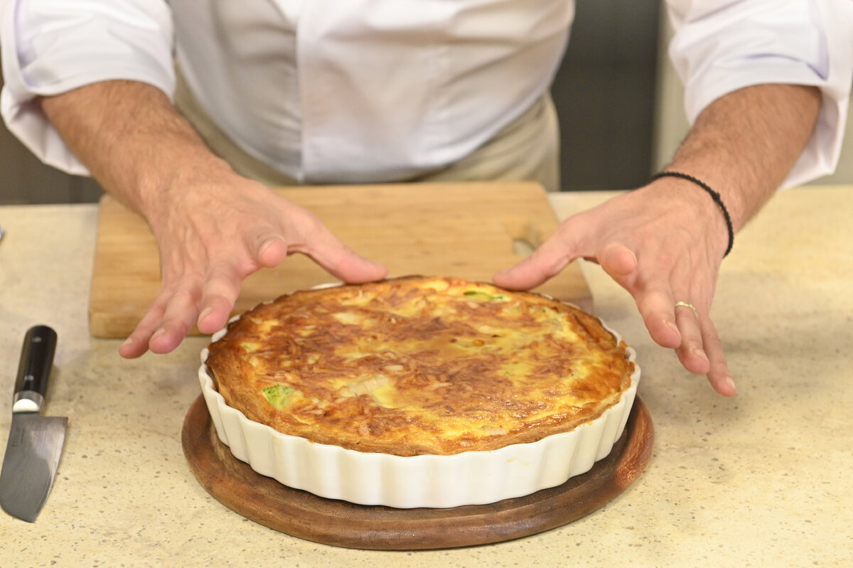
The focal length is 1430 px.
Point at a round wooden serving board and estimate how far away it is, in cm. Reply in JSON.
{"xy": [406, 522], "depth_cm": 78.2}
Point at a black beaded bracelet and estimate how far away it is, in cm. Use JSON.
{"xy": [713, 197], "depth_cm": 96.1}
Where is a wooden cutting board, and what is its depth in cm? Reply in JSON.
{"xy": [365, 229], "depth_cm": 114.6}
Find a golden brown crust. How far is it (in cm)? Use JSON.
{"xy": [419, 365], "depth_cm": 85.3}
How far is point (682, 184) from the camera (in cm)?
96.4
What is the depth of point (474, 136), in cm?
124.4
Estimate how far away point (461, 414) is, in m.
0.799
